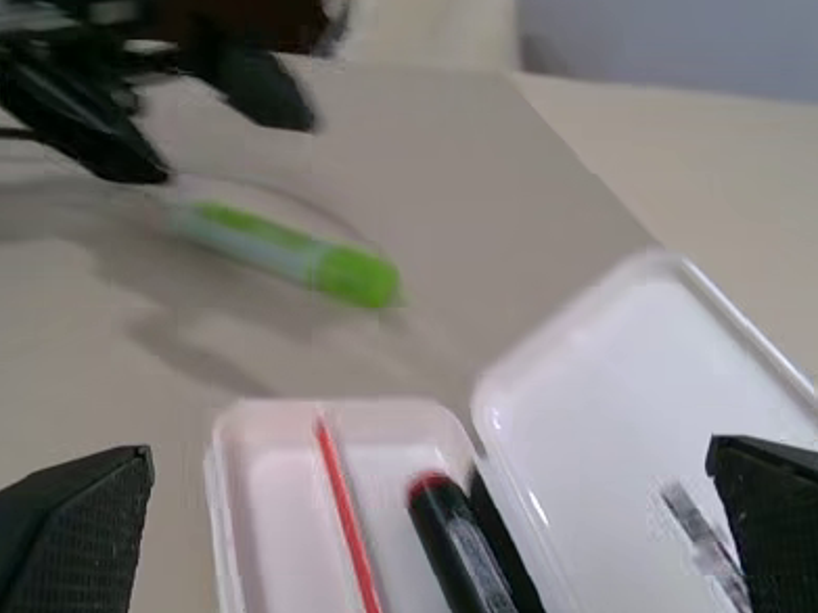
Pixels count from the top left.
Input: If the image's left-right axis were kept as is, which side of the lid at pixel (664, 377) would the light green highlighter at pixel (358, 277) be on: left or right?
Output: Left
Input: To switch this shot from landscape to portrait, suppose you rotate it a quarter turn to the left, counterclockwise. Would the lid at pixel (664, 377) then sit below or above the light green highlighter at pixel (358, 277)?
Output: Above
